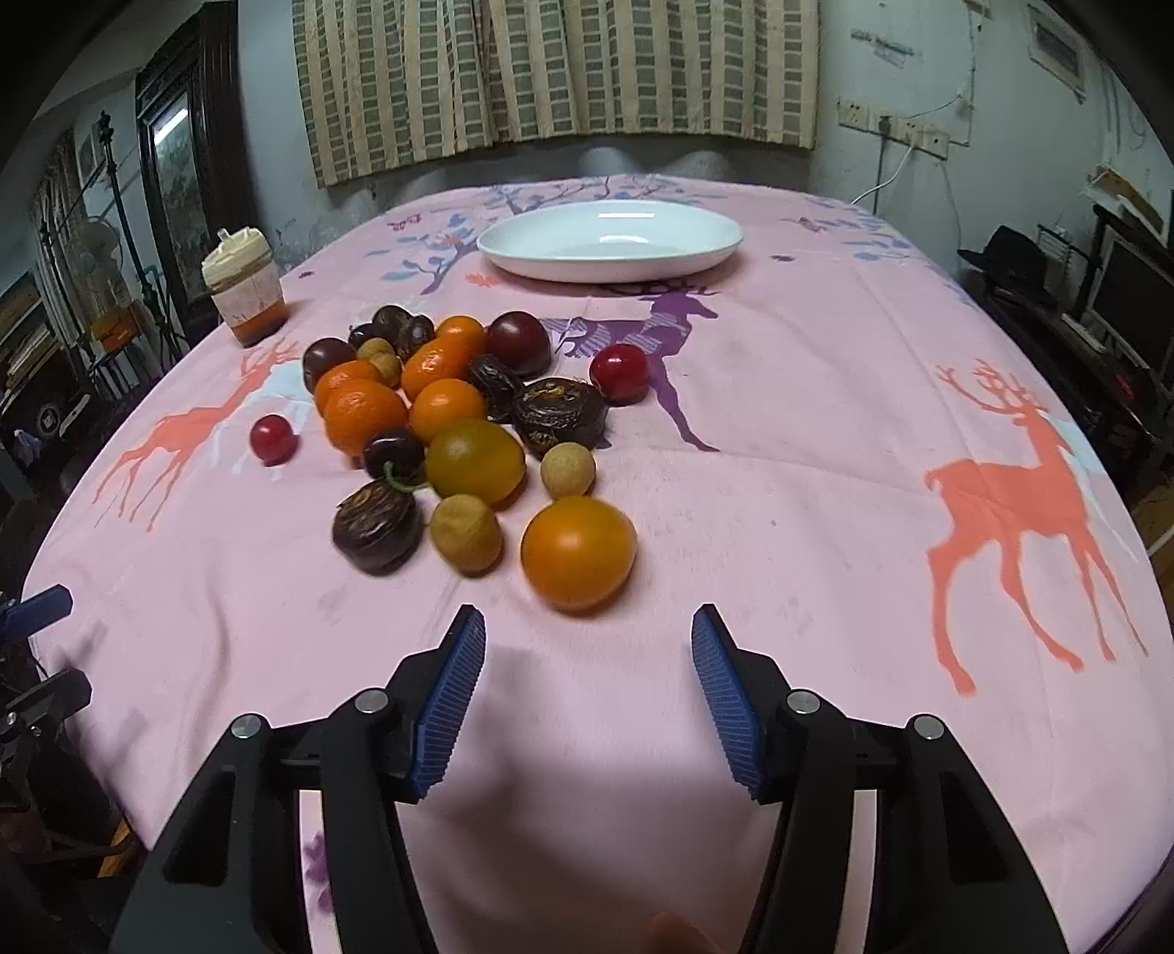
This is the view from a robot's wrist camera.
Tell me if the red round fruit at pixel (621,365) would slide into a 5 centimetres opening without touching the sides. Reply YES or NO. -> YES.
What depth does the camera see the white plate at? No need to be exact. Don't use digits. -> Forty-two centimetres.
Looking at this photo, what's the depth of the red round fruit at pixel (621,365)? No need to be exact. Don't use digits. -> Twenty-two centimetres.
